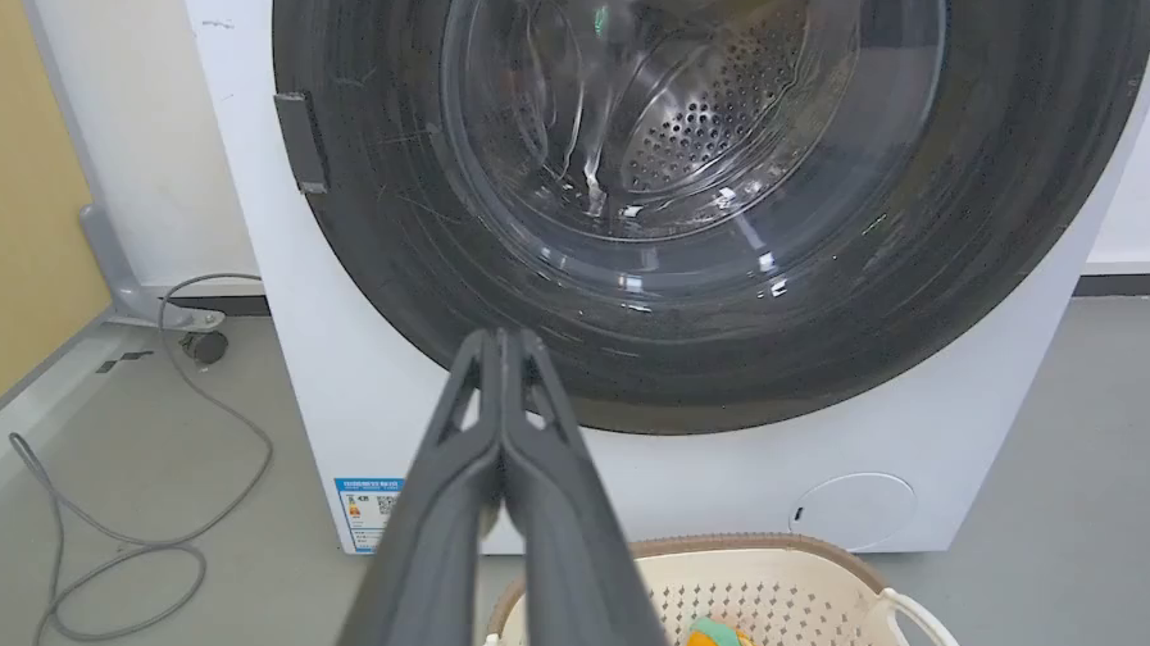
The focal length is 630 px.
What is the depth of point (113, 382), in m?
1.031
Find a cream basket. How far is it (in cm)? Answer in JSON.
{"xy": [780, 585], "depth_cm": 50.5}
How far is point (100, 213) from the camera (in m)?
1.015
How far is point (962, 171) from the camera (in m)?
0.375
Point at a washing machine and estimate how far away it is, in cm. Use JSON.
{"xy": [694, 117], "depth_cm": 45.3}
